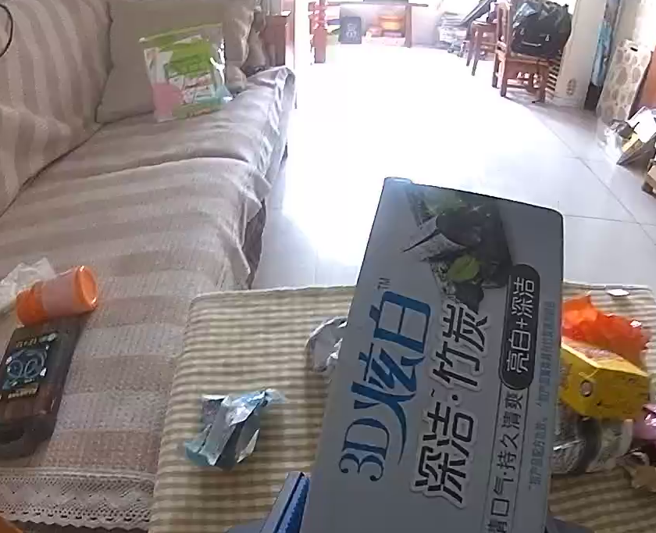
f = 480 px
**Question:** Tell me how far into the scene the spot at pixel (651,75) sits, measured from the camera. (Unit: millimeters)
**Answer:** The distance from the camera to the spot at pixel (651,75) is 2067 millimeters.

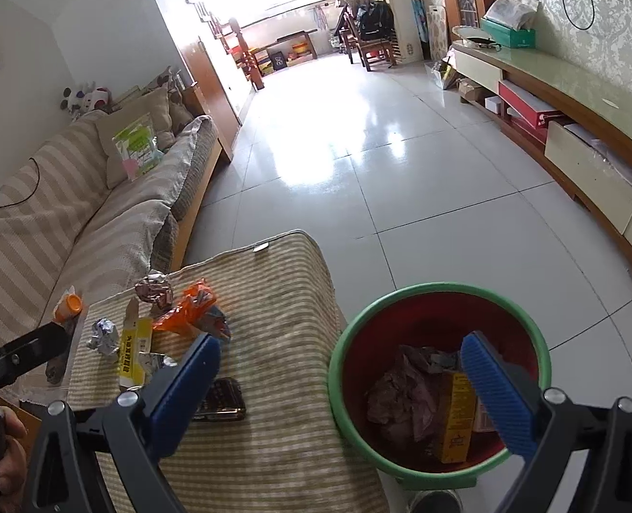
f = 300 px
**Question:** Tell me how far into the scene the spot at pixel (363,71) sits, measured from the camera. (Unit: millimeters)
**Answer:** The distance from the camera to the spot at pixel (363,71) is 2448 millimeters.

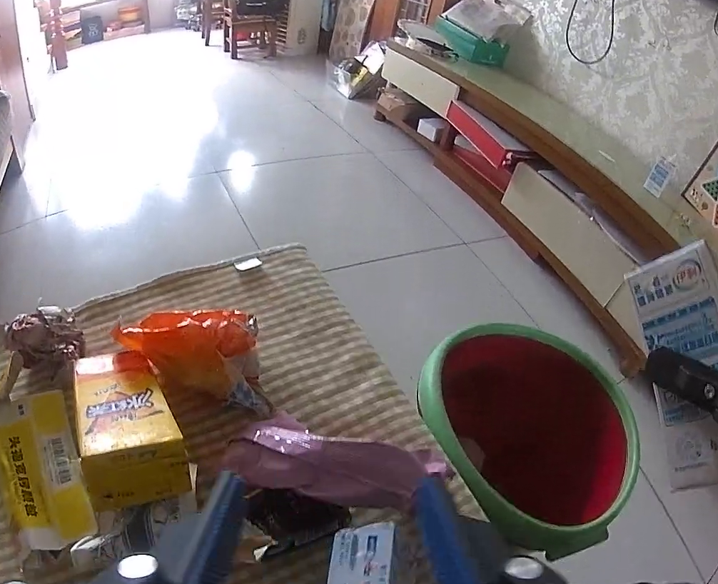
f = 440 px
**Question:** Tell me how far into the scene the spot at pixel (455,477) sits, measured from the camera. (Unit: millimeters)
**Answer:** The distance from the camera to the spot at pixel (455,477) is 298 millimeters.

